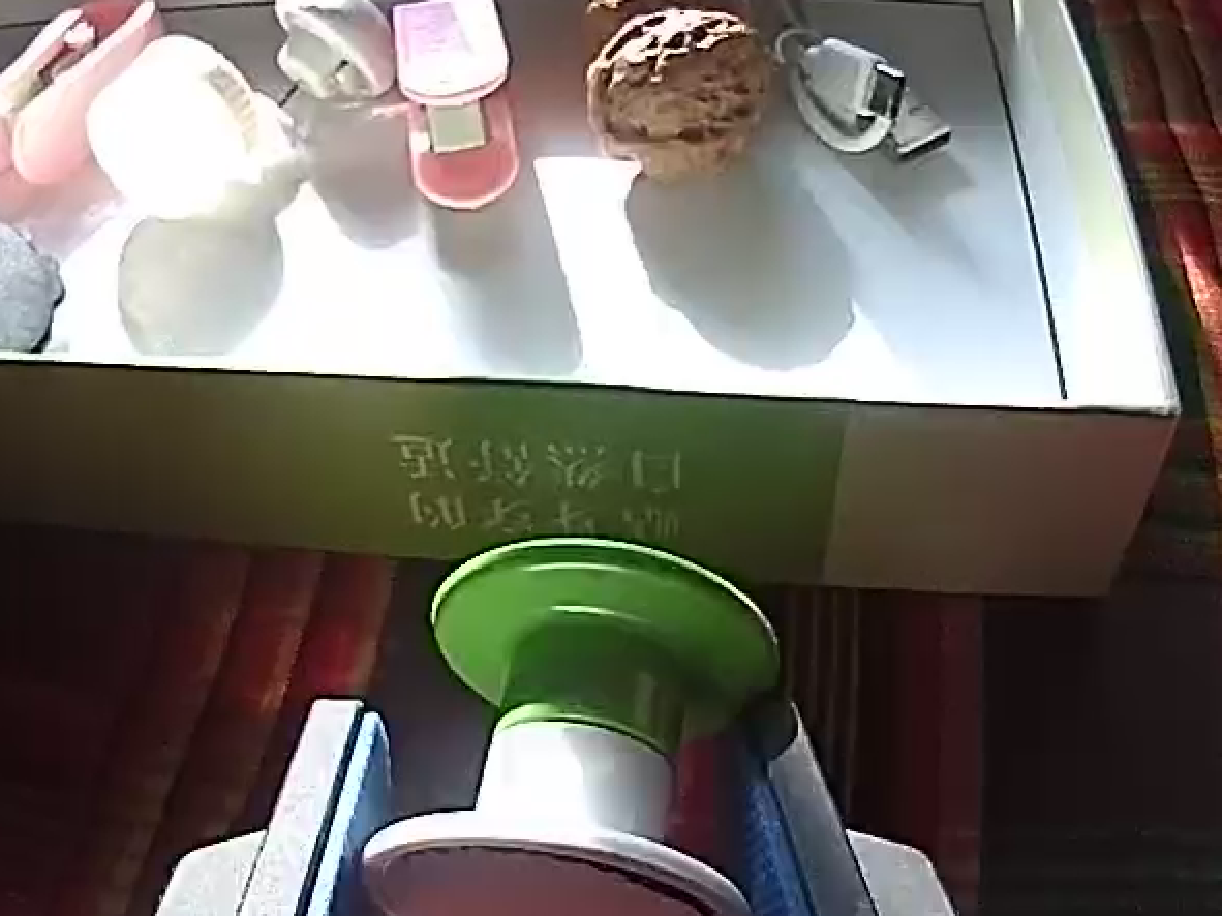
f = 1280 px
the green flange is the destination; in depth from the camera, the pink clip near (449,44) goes closer
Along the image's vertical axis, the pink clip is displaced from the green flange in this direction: up.
